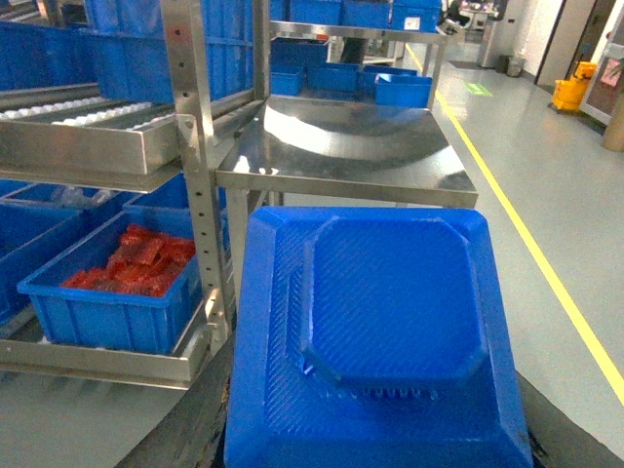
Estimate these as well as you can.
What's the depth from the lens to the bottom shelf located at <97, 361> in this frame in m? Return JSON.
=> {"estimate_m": 0.947}
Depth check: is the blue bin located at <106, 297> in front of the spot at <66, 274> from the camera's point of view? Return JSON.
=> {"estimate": true}
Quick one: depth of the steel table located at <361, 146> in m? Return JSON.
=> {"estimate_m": 0.994}
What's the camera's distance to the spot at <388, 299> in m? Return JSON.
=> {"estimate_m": 0.064}
